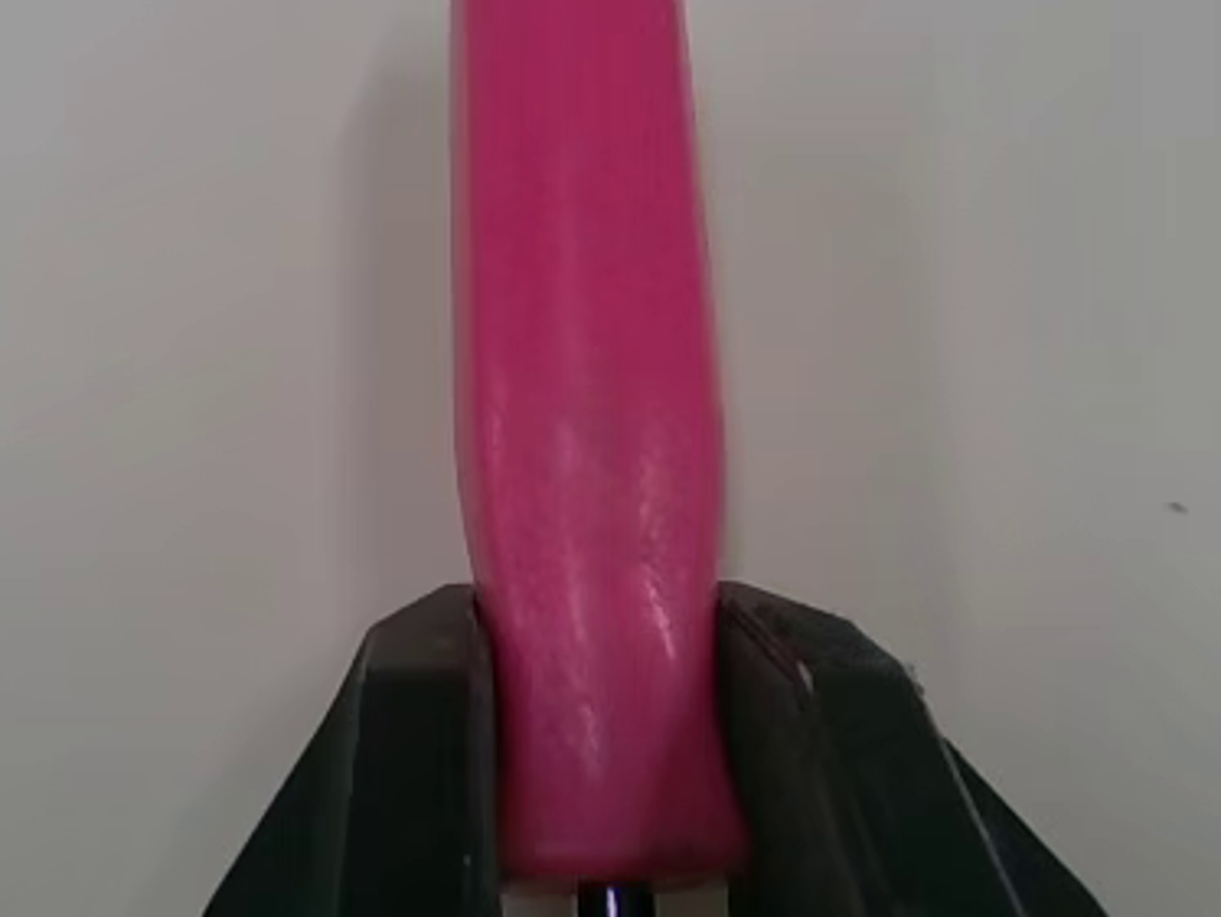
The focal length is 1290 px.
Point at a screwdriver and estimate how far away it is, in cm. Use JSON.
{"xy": [572, 308], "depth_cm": 9.4}
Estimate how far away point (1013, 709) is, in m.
0.105
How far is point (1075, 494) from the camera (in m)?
0.115
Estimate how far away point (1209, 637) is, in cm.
10.9
